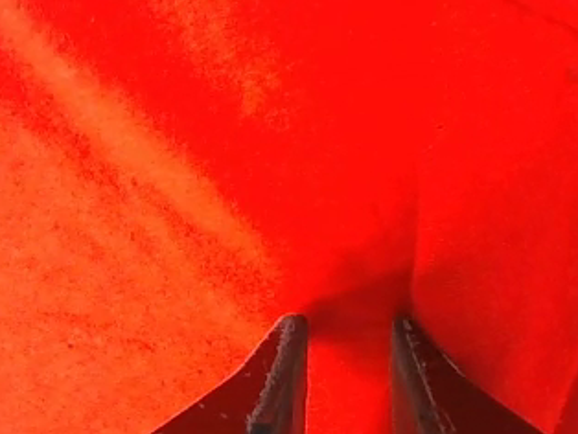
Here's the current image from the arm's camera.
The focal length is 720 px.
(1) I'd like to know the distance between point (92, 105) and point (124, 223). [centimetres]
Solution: The actual distance between point (92, 105) and point (124, 223) is close to 2.6 cm.
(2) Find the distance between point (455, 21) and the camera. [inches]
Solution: In this image, the depth of point (455, 21) is roughly 4.7 in.
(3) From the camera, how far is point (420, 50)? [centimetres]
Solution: Along the camera's viewing axis, point (420, 50) is 12.2 cm out.
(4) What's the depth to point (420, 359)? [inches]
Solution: The distance from the camera to point (420, 359) is 4.6 in.
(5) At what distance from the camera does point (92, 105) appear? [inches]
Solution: In camera coordinates, point (92, 105) has a depth of 5.6 in.
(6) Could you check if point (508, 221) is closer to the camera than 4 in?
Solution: No.
